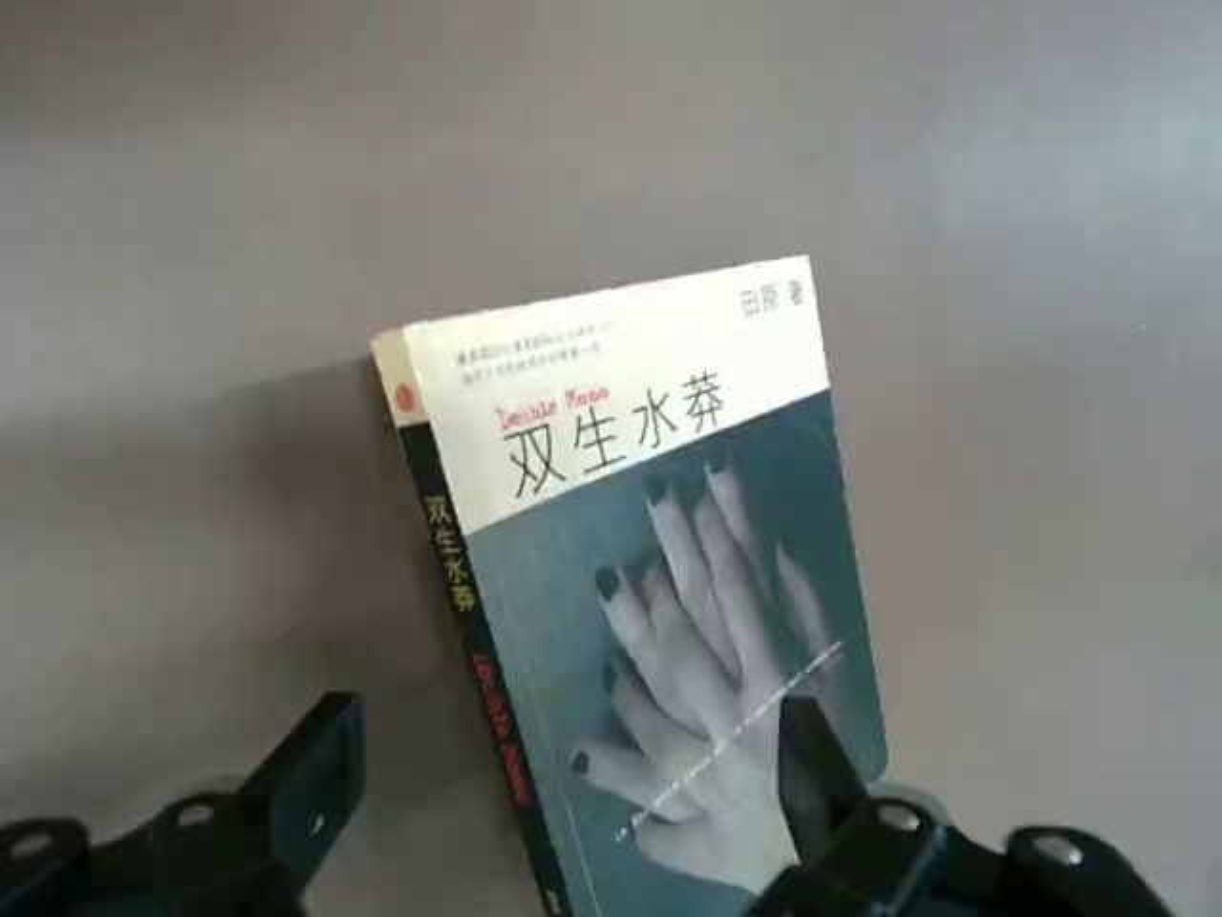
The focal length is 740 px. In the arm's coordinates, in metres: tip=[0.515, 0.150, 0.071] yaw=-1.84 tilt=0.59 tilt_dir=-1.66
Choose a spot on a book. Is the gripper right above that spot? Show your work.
Book: pixel (621, 453)
Going straight down, the gripper lands at: (515, 673)
Offset right in the picture ~ 0.039 m
Offset up in the picture ~ 0.054 m
Picture right, in the arm's axes = (cos(yaw), sin(yaw)) = (cos(-1.84), sin(-1.84)) = (-0.266, -0.964)
Picture up, in the arm's axes = (-sin(yaw), cos(yaw)) = (0.964, -0.266)
Move = offset right * picture right + offset up * picture up = 0.039 * (-0.266, -0.964) + 0.054 * (0.964, -0.266) = (0.042, -0.052) m
New position = tip + move = (0.515, 0.150) + (0.042, -0.052) = (0.557, 0.098) m
Length of the move = sqrt(0.042**2 + (-0.052)**2) = 0.067 m
Lined up (within 0.02 m)? 0.067 >= 0.02, so no
